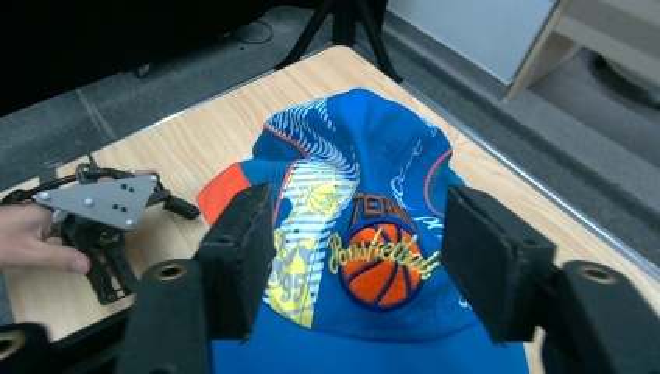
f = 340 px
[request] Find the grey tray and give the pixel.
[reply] The camera can't see the grey tray from here.
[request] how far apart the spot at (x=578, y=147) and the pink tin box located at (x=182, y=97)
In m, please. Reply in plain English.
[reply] There isn't a pink tin box in this view.
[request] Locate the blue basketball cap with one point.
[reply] (x=366, y=234)
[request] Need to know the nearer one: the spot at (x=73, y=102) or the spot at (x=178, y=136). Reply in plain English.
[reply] It looks like the spot at (x=178, y=136) is nearer.
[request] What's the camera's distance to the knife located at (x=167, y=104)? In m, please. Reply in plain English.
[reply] This photo doesn't show any knife.
